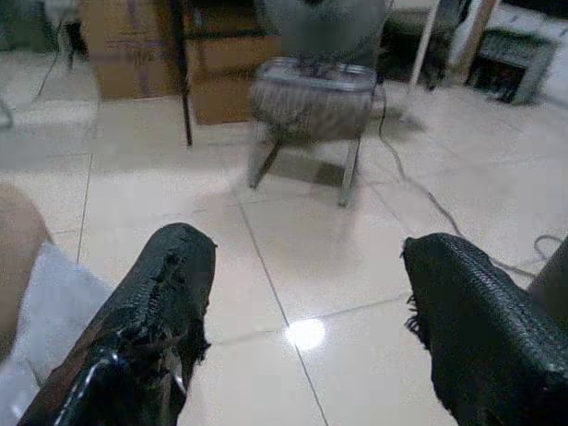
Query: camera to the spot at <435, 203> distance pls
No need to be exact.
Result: 1.44 meters.
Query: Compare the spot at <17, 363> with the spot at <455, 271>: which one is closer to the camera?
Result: The spot at <455, 271>.
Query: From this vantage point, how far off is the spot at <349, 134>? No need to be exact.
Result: 1.20 meters.
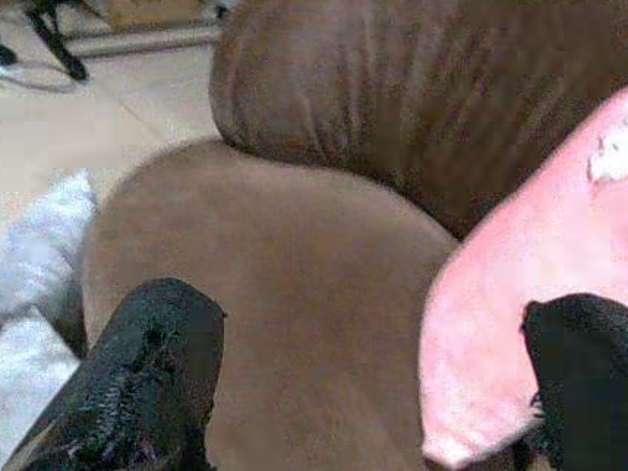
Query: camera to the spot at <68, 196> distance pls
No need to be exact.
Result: 0.82 meters.
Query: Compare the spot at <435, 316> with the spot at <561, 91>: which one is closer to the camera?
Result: The spot at <435, 316>.
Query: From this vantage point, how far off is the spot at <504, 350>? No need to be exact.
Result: 0.51 meters.
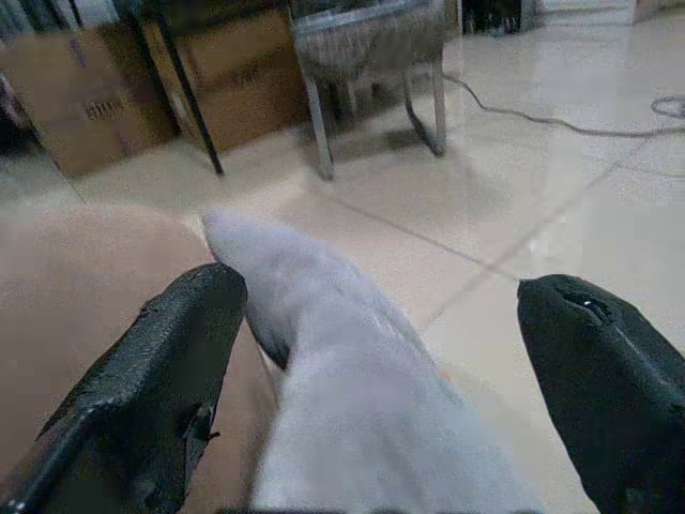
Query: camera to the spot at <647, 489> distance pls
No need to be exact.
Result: 0.07 meters.
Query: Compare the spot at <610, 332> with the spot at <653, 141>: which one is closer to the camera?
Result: The spot at <610, 332>.
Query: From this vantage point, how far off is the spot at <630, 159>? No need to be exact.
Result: 1.14 meters.
